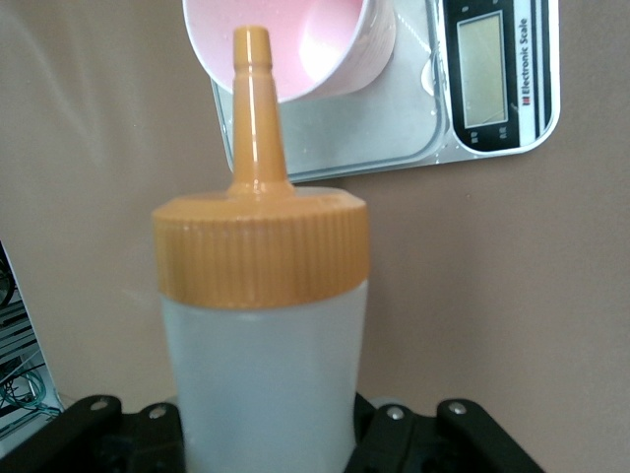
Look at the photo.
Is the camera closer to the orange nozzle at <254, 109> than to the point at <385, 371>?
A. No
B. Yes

B. Yes

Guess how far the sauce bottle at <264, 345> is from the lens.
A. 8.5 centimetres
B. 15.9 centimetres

A. 8.5 centimetres

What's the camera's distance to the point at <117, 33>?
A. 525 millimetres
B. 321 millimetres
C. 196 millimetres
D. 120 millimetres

B. 321 millimetres

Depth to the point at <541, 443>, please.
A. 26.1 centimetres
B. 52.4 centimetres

A. 26.1 centimetres

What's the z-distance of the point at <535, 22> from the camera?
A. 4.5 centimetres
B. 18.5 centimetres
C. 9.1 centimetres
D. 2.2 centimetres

B. 18.5 centimetres

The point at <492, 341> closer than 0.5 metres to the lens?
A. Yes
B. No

A. Yes

